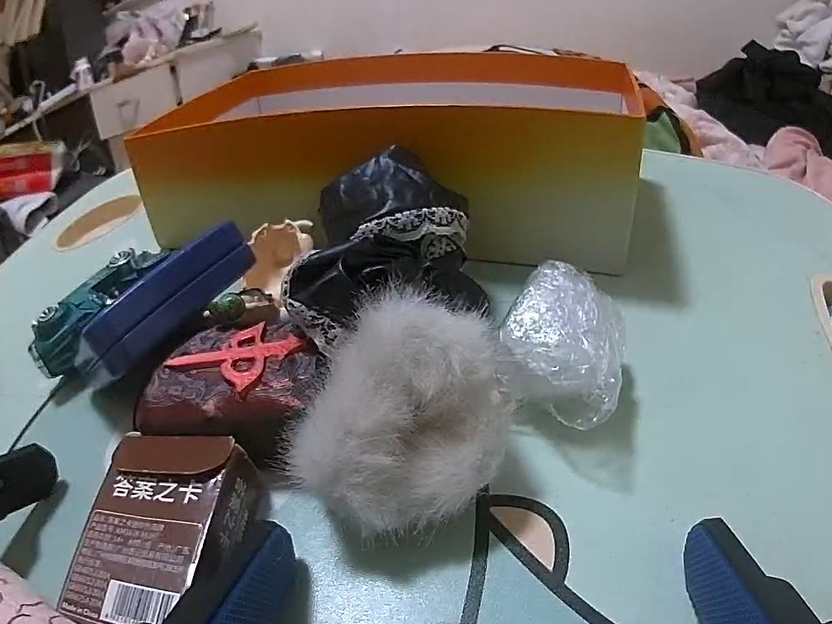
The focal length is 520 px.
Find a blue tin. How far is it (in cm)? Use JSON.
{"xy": [168, 310], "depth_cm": 13.1}
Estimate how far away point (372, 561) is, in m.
0.117
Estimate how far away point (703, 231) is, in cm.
23.5
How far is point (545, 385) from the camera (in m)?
0.127
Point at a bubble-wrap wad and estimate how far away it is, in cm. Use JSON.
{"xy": [565, 343], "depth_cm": 12.8}
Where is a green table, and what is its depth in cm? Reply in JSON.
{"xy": [742, 417], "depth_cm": 14.6}
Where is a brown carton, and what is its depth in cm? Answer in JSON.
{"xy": [168, 527], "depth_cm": 9.8}
